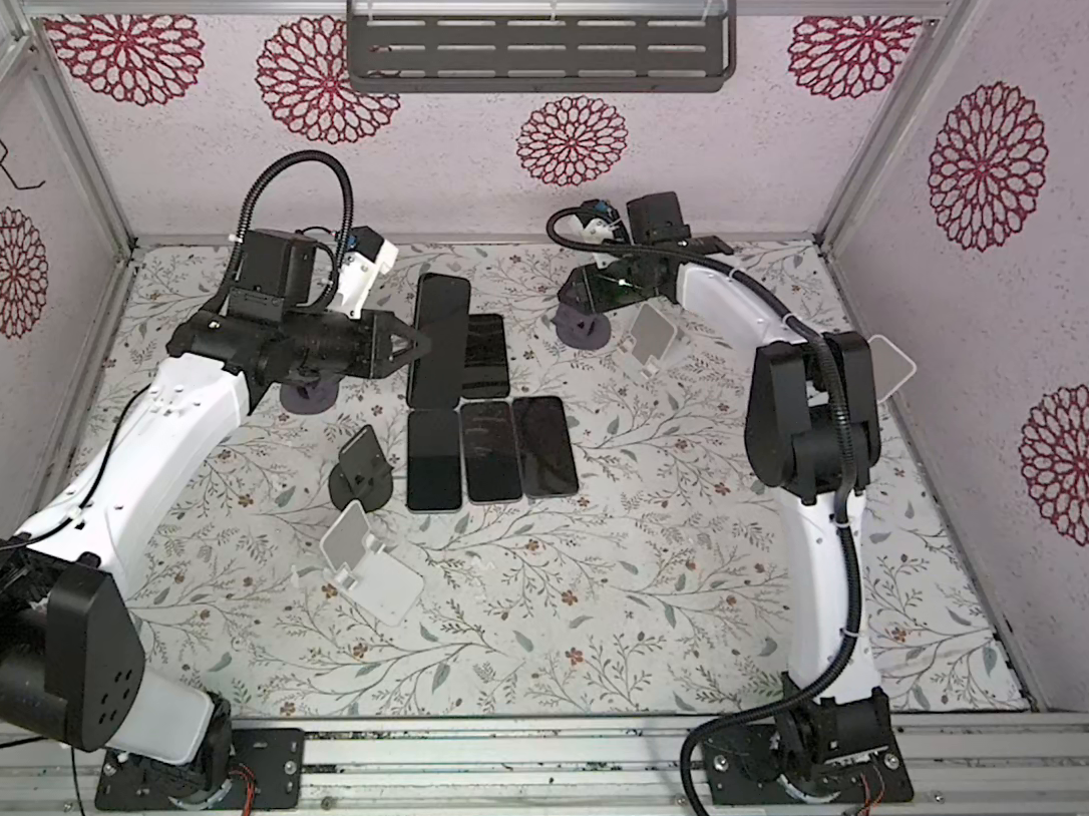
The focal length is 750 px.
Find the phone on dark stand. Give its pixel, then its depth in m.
(433, 432), 0.997 m
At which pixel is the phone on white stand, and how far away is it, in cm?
(479, 338), 110.3 cm
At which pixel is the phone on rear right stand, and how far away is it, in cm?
(486, 428), 100.7 cm
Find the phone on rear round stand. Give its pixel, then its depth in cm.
(542, 427), 101.4 cm
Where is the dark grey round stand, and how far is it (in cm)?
(364, 474), 91.2 cm
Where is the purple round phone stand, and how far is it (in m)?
(307, 398), 1.009 m
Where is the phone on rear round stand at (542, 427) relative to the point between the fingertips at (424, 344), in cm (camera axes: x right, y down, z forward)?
15.5, 12.3, 21.6
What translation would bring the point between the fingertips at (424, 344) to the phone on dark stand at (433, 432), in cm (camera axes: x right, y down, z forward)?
0.7, 12.7, 19.9
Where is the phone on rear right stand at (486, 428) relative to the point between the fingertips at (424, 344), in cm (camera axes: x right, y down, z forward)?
7.8, 12.3, 20.9
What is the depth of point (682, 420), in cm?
102.8
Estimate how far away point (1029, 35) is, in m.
0.870
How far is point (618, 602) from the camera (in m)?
0.863
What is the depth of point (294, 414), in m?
1.031
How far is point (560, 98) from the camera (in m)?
1.097
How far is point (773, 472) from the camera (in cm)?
64.0
